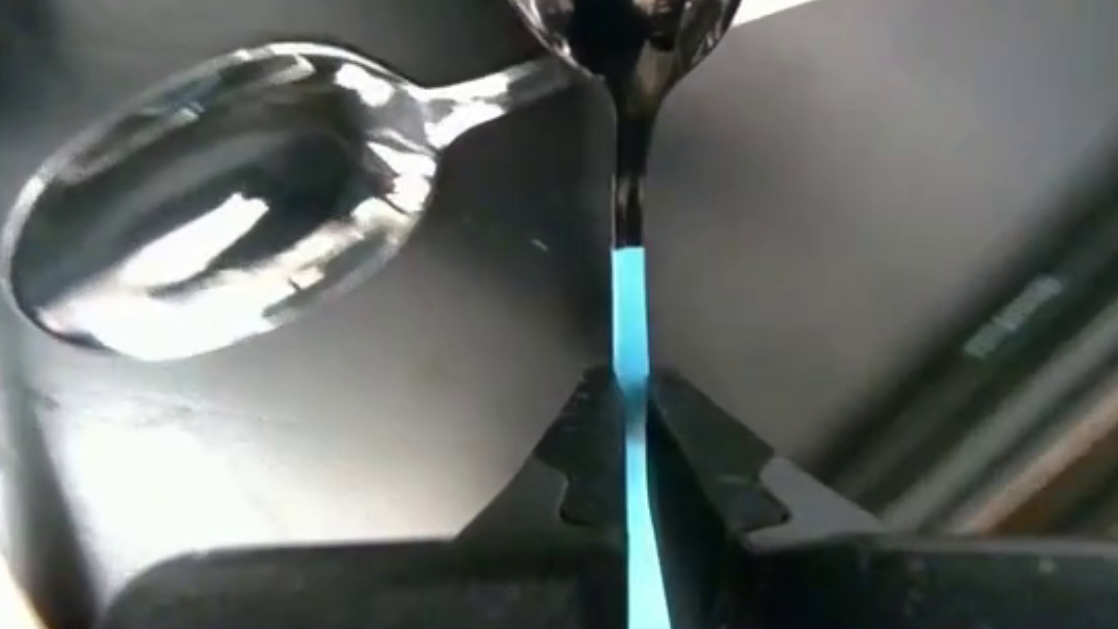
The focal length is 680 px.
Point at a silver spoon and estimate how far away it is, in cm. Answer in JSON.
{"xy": [230, 203], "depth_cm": 9.6}
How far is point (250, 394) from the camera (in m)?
0.115
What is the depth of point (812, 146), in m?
0.109
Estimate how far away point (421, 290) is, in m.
0.111
